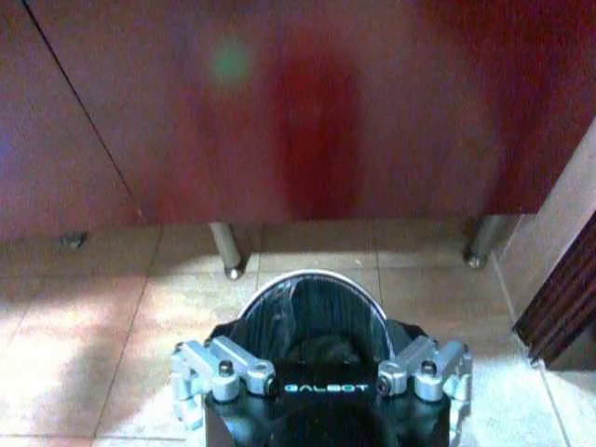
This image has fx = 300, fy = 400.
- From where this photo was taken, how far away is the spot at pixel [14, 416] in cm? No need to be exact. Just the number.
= 69
